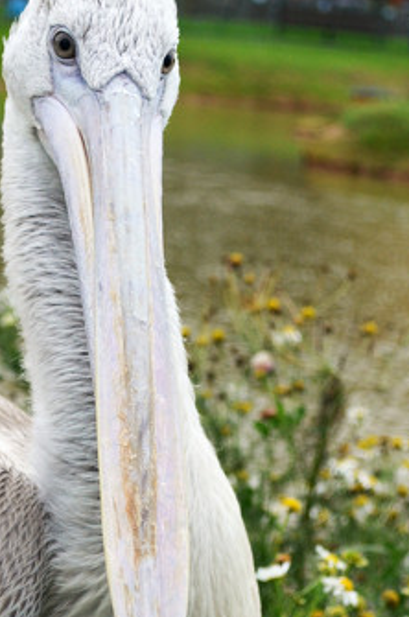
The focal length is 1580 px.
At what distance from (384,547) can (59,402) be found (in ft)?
6.71

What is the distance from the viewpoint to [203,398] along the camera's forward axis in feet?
13.0

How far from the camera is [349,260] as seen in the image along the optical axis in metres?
10.4

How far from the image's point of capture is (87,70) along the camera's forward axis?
199 cm

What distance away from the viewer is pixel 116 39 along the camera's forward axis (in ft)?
6.50

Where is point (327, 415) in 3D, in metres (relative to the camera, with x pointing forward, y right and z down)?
(3.82, 0.30, 0.26)

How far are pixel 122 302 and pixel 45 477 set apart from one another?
382mm

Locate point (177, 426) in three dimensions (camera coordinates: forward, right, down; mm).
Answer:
(1839, -31, 138)

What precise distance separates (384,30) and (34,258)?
36.6 meters

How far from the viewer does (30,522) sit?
2.07 meters

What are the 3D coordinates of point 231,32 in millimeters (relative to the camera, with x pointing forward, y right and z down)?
(33705, 557, -5849)

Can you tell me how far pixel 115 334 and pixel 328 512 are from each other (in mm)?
2367

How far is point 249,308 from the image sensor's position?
436 centimetres

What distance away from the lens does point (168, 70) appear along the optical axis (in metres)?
2.06

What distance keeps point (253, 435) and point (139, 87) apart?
10.6 ft

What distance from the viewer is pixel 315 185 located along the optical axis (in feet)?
49.8

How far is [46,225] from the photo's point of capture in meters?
2.22
